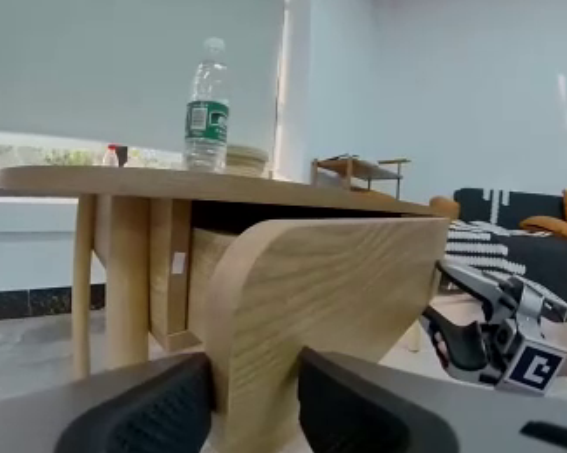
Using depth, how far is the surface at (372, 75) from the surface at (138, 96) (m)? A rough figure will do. 2.1 m
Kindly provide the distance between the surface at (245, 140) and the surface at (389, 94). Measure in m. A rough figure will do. 1.7 m
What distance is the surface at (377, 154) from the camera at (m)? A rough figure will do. 2.5 m
